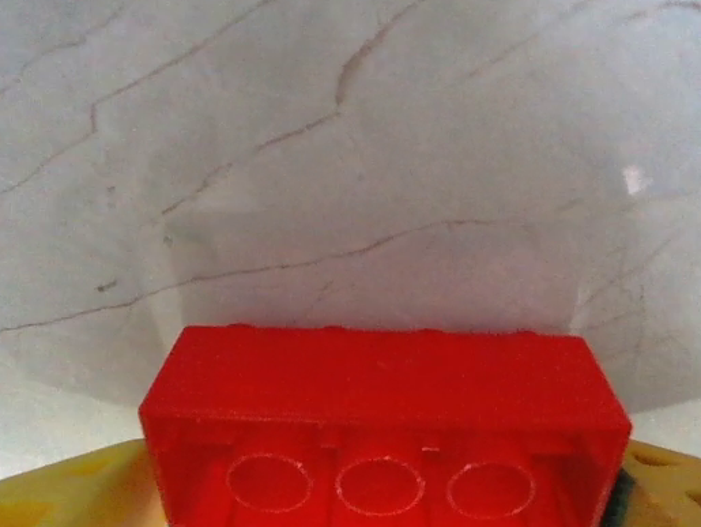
Prompt: So how far away from us is the red lego at (380, 460) in this picture in mm? A rough figure will do.
Response: 73 mm

Prompt: What's the distance from my viewpoint to the spot at pixel (283, 403) in mm? A rough figure will do.
Response: 72 mm

Prompt: I want to know how far the spot at pixel (159, 281) is from the camera. Report lengths in mm. A rough figure will do.
Response: 88 mm

Prompt: How far is the spot at pixel (247, 317) from me, looking through this camera in mm? A rough figure will do.
Response: 90 mm

Prompt: Straight-line distance, the red lego at (380, 460) to the spot at pixel (313, 78) in mm? A rough figure will do.
Response: 52 mm

Prompt: How far does the camera sit from the spot at pixel (313, 78) in mm? A rough figure will do.
Response: 71 mm

